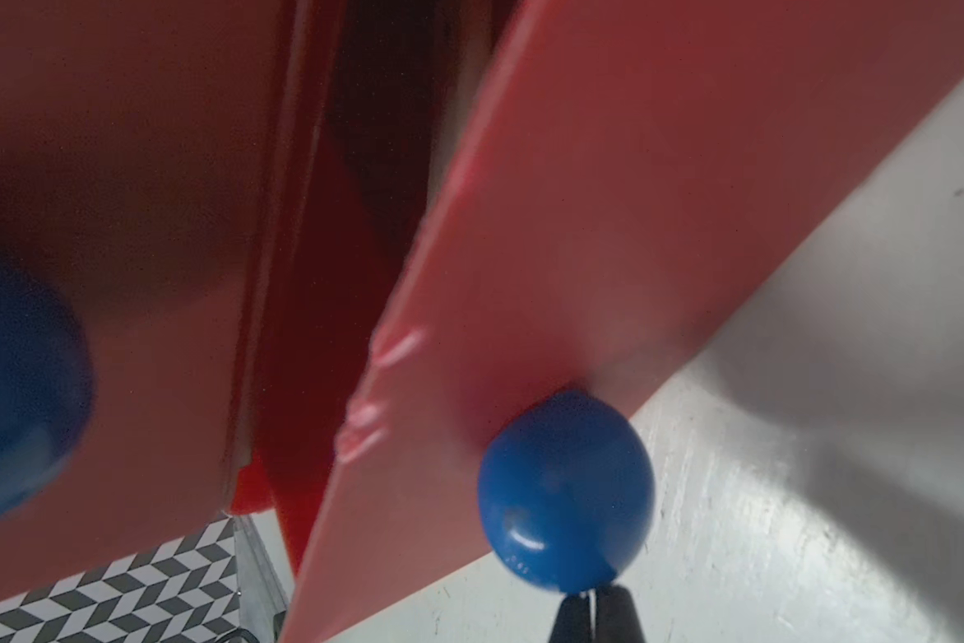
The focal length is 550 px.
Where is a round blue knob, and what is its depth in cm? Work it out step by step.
Pixel: (566, 495)
Endpoints: (491, 543), (645, 450)
Size in the image = √((645 − 491)² + (543 − 450)²) = 180 px
Actual size ≈ 2.8 cm
Depth = focal length × actual size / size in the image = 550 × 2.8 / 180 = 8.6 cm
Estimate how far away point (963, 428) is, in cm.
8.1
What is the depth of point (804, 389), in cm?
10.0
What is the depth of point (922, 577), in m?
0.089
